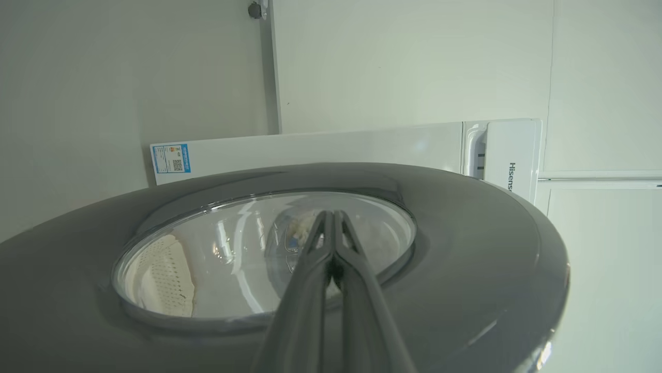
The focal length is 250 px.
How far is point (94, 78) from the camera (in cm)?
57.2
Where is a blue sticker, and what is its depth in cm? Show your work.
Pixel: (171, 154)
Edges: (170, 144), (172, 172)
Span in the image = sqrt((172 - 170)**2 + (172 - 144)**2) = 28 px
Physical span ~ 6.3 cm
Distance from the camera = focal length * physical span / span in the image = 250 * 6.3 / 28 = 56.2 cm
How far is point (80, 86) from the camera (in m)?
0.540
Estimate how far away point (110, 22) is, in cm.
62.6
